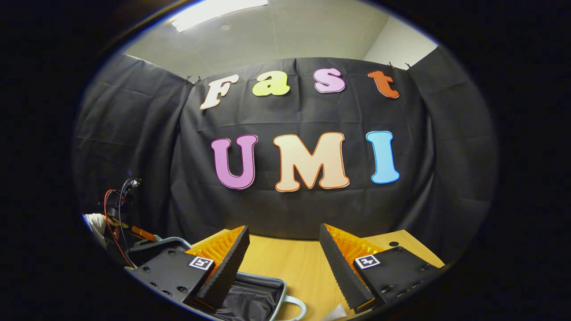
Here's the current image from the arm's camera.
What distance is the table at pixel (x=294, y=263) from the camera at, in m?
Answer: 0.480 m from the camera.
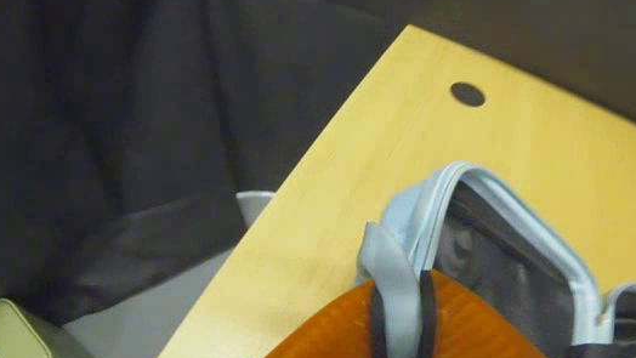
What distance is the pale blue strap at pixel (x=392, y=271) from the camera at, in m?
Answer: 0.131 m from the camera.
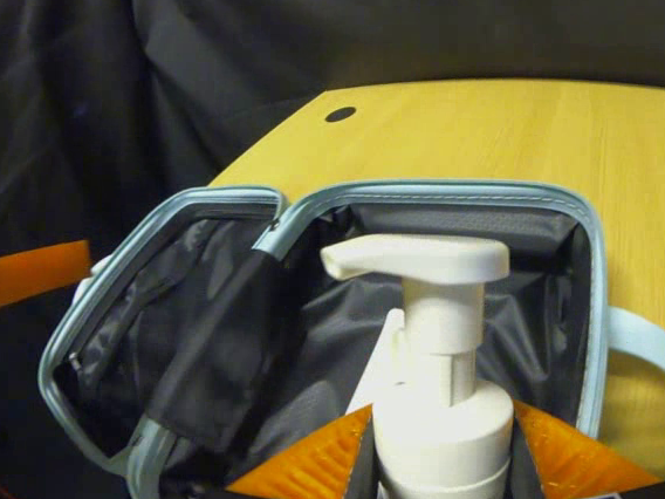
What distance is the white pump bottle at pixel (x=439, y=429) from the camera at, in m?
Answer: 0.090 m from the camera.
